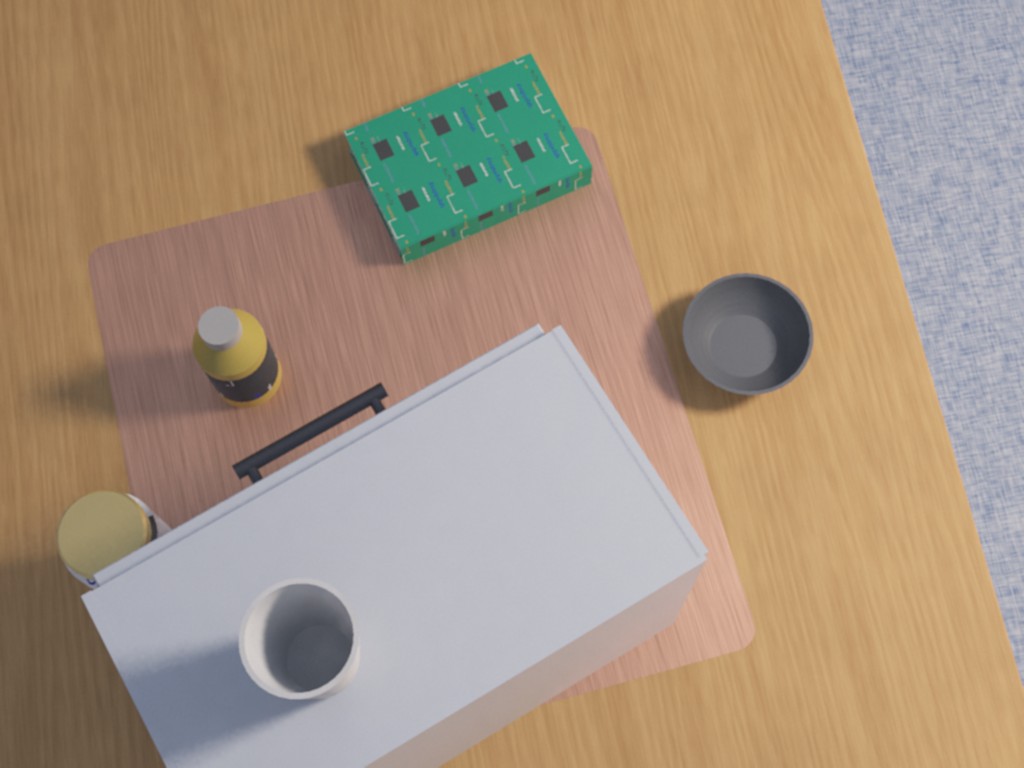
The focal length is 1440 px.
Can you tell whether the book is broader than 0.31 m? No.
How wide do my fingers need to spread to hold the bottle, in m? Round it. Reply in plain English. Close to 0.05 m.
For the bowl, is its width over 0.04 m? Yes.
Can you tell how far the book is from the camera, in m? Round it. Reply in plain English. Depth: 1.19 m.
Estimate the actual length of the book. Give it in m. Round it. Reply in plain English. Roughly 0.17 m at its longest.
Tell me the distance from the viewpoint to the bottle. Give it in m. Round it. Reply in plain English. 1.07 m from the camera.
